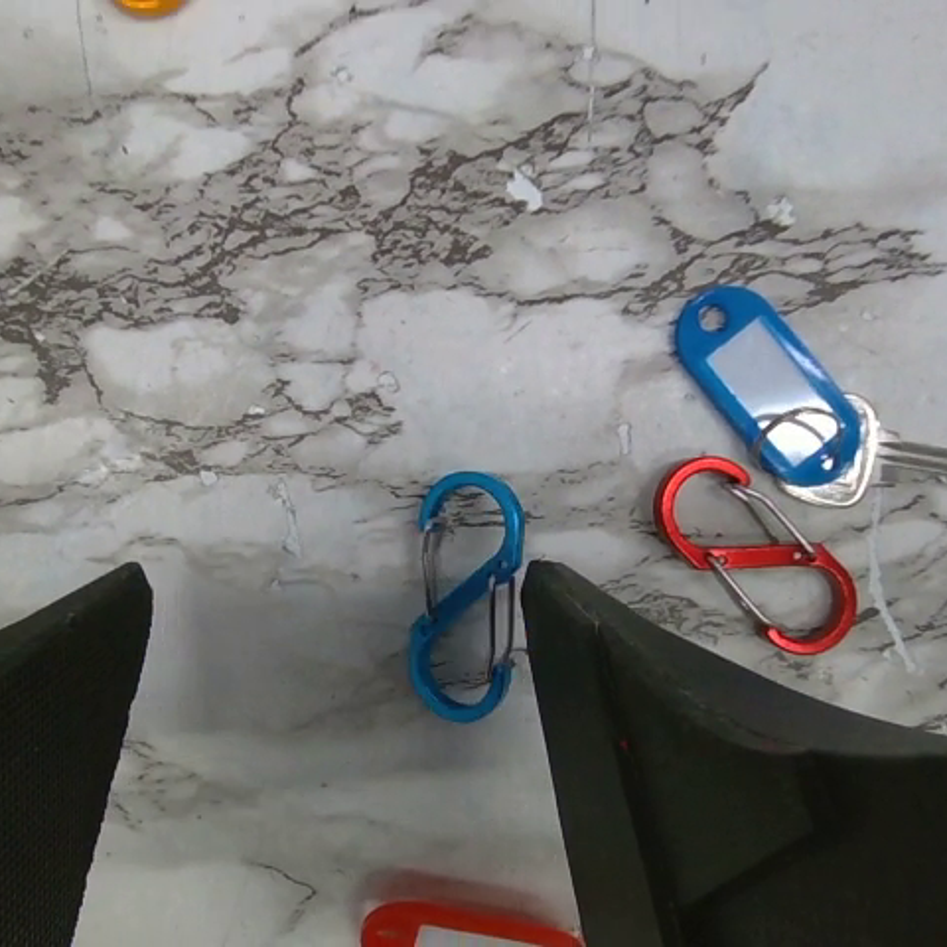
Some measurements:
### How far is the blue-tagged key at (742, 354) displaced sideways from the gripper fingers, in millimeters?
About 86 mm to the right, I think.

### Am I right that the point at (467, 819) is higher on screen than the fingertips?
No.

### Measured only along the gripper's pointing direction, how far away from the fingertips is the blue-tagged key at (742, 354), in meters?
Approx. 0.044 m.

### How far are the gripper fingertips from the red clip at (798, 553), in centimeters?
I estimate 9.7 cm.

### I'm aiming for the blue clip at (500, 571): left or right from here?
Right!

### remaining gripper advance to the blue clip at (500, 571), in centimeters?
1.0 cm along the approach axis.

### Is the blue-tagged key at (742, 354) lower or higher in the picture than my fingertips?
In the picture, the blue-tagged key at (742, 354) appears higher than the fingertips.

